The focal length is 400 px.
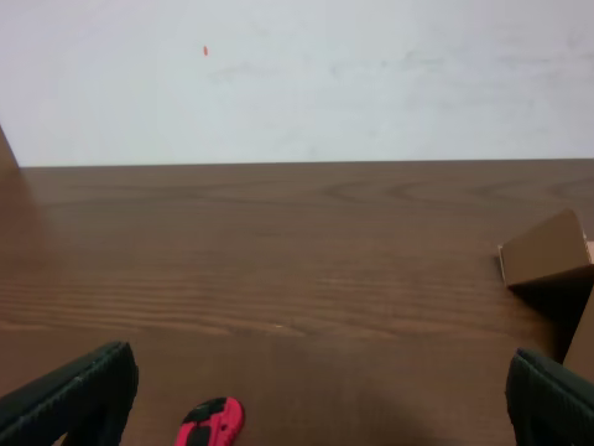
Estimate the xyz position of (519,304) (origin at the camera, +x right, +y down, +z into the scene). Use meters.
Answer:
(0.188, 0.069, 0.329)

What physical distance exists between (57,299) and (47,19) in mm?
407

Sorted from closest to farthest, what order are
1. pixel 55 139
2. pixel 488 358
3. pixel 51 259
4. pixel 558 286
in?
1. pixel 488 358
2. pixel 558 286
3. pixel 51 259
4. pixel 55 139

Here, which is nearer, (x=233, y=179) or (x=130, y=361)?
(x=130, y=361)

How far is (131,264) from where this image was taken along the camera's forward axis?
16.77 inches

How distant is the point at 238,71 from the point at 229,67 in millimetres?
13

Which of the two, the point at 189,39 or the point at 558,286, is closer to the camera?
the point at 558,286

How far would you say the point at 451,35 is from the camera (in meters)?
0.497

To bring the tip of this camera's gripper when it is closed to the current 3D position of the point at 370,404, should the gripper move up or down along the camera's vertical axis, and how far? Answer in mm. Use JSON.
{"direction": "down", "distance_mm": 87}

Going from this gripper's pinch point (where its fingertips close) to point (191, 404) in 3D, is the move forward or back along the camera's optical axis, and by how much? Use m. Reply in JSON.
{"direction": "forward", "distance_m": 0.183}

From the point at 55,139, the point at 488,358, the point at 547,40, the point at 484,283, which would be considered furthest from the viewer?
the point at 55,139

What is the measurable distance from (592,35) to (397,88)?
243 millimetres

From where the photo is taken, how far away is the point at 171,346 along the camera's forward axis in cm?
32.5

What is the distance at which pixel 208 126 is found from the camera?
2.006 feet

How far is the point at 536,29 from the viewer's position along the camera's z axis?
1.576 ft

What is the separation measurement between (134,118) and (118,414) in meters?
0.604

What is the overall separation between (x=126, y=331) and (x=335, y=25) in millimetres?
429

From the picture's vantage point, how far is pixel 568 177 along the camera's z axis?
0.515 m

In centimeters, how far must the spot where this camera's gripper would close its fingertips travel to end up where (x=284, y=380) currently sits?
20.8

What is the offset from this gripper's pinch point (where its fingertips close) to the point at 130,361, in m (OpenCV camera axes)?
(-0.044, -0.001, 0.001)

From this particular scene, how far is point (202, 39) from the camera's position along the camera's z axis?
54.6 cm

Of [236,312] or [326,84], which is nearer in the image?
[236,312]

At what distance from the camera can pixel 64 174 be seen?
65.3 cm

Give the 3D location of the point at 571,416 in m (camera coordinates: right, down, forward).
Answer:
(0.049, 0.035, 0.069)

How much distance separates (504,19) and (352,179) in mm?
273

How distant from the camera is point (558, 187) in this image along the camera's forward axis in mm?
494

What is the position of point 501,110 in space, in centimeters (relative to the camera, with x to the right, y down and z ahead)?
(28.2, -15.4, 53.7)
